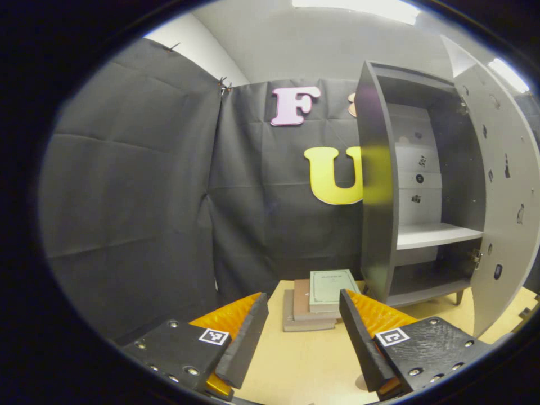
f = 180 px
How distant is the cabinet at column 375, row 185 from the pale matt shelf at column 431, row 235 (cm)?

approx 25.4 cm

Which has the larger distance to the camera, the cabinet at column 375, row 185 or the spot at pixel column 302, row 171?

That's the spot at pixel column 302, row 171.

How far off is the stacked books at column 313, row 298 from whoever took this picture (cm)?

48.4 cm.

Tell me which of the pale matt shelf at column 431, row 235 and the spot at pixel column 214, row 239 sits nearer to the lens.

It's the pale matt shelf at column 431, row 235.

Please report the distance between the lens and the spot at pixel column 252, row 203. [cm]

It's 88.8 cm away.

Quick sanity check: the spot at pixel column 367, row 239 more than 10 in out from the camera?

yes

